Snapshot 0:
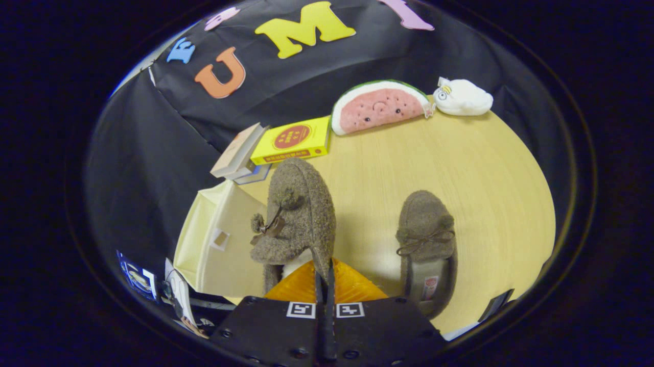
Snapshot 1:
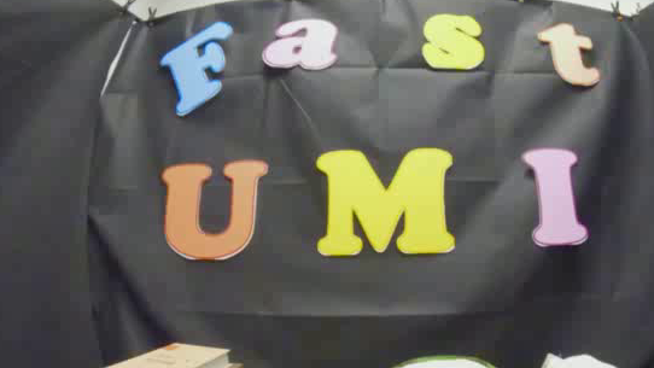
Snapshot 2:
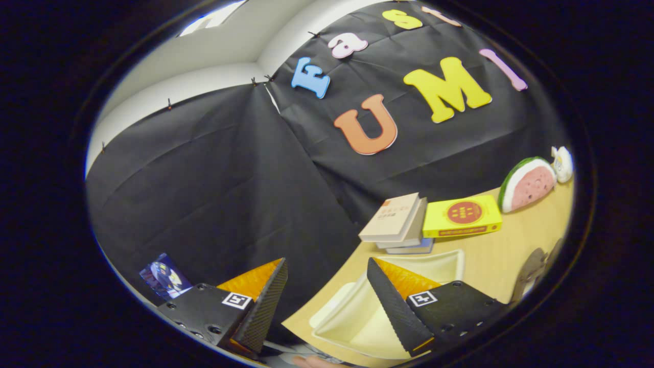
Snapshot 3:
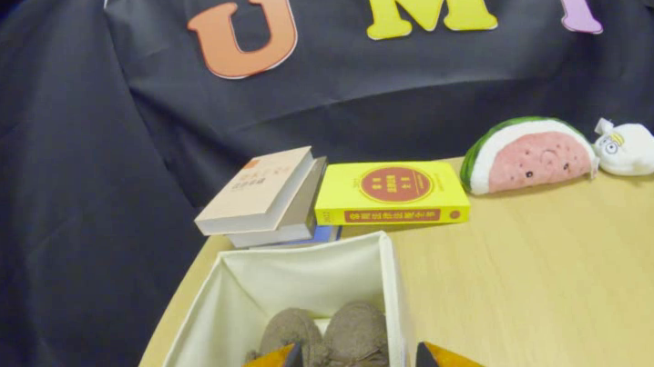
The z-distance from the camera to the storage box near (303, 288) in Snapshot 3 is 29 cm.
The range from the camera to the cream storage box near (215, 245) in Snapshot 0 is 22 cm.
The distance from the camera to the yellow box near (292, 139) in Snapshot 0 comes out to 49 cm.
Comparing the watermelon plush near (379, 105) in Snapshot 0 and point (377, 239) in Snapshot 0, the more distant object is the watermelon plush near (379, 105) in Snapshot 0.
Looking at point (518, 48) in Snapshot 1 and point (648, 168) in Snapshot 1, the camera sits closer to point (648, 168) in Snapshot 1.
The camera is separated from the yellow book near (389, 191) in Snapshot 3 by 51 cm.
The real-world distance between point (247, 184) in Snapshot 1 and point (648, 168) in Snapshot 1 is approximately 118 cm.
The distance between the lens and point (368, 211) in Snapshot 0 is 30 cm.
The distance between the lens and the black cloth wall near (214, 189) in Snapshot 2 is 75 cm.
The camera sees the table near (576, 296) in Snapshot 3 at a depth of 24 cm.
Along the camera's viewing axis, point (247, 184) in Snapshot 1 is 110 cm out.
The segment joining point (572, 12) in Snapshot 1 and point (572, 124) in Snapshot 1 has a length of 57 cm.
